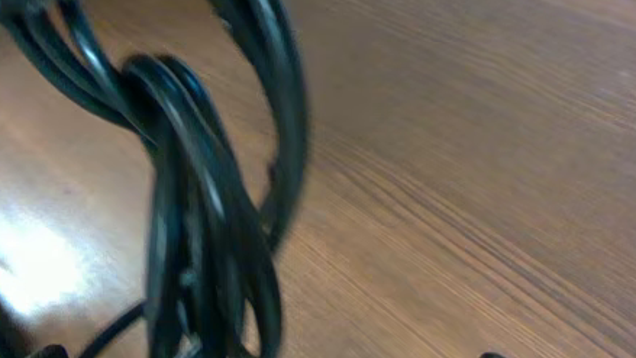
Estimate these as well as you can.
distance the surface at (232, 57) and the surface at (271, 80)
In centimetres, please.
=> approx. 46.6 centimetres
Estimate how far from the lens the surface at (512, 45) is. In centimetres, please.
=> approx. 48.1 centimetres
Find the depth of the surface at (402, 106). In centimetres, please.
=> approx. 47.1 centimetres
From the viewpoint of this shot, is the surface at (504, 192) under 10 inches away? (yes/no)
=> no
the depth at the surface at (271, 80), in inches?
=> approx. 4.1 inches
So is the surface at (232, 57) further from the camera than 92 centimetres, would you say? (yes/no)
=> no
